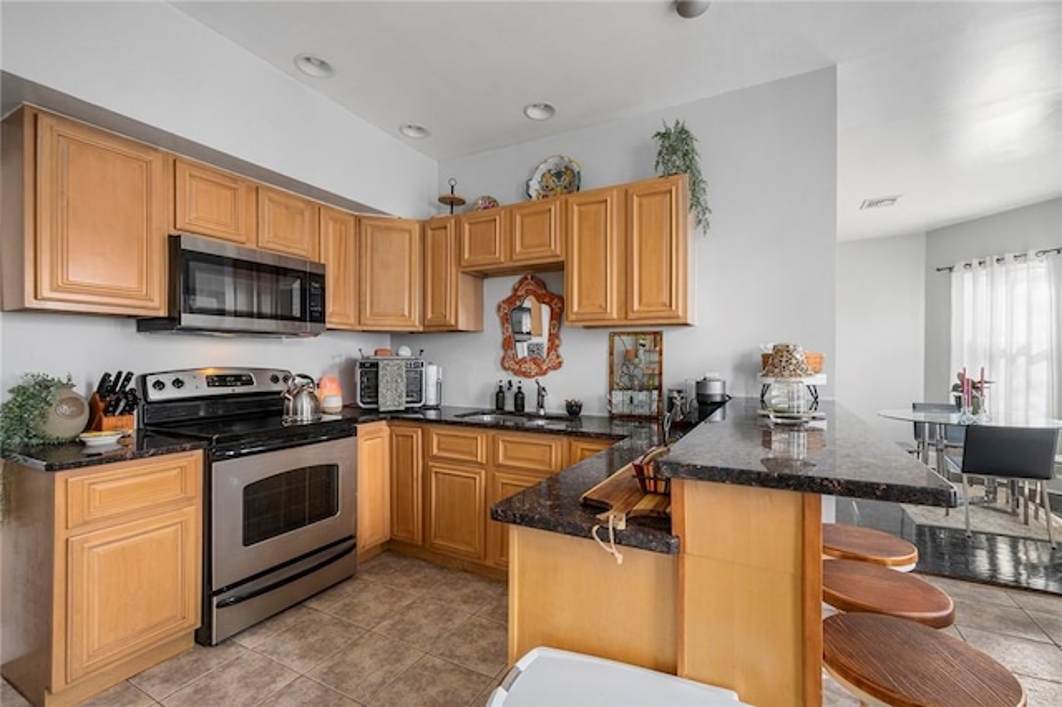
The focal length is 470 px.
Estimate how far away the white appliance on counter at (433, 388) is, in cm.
353.9
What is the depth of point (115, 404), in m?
2.125
